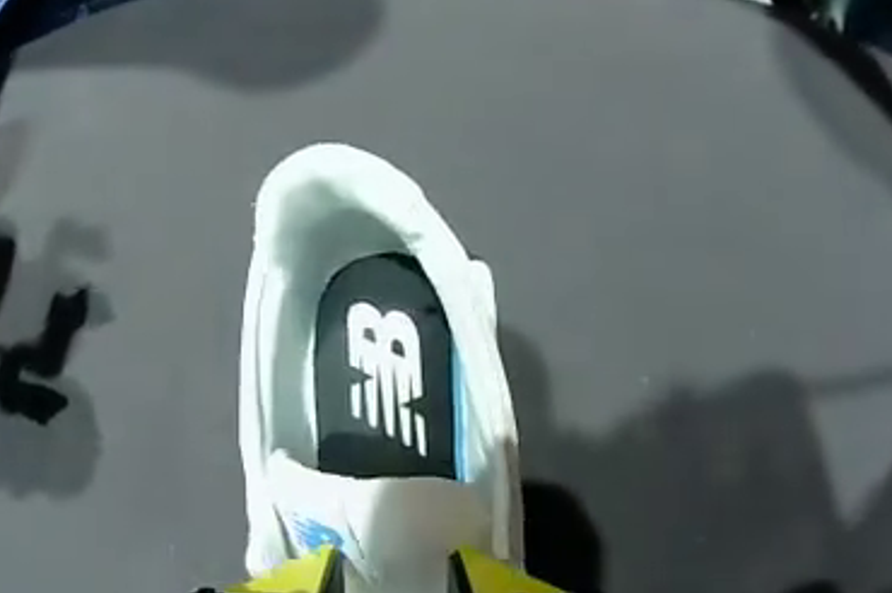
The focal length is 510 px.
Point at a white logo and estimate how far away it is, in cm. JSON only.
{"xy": [384, 343], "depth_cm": 19.6}
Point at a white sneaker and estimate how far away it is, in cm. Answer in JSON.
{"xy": [374, 401], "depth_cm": 19.5}
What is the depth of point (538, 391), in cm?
22.8
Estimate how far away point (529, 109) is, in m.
0.256
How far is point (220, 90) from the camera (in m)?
0.286
